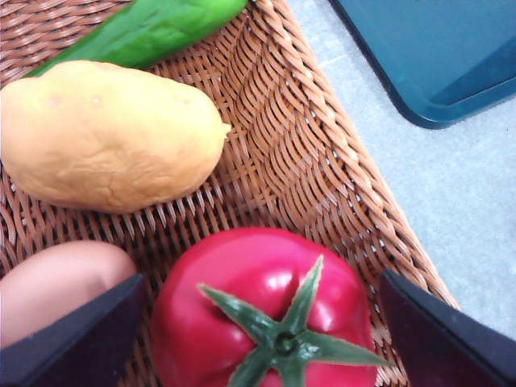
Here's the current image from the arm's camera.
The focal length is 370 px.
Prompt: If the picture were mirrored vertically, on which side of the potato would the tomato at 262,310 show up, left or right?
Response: Right.

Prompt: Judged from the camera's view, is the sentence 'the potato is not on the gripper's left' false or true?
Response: False.

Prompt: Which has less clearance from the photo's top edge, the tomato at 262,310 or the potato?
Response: The potato.

